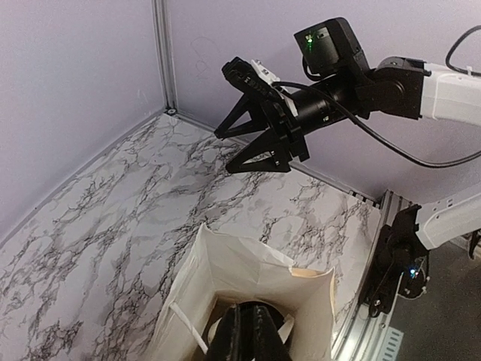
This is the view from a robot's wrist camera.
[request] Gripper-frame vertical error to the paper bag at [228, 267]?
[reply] down: 3.4 inches
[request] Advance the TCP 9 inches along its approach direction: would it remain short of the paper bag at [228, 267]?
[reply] no
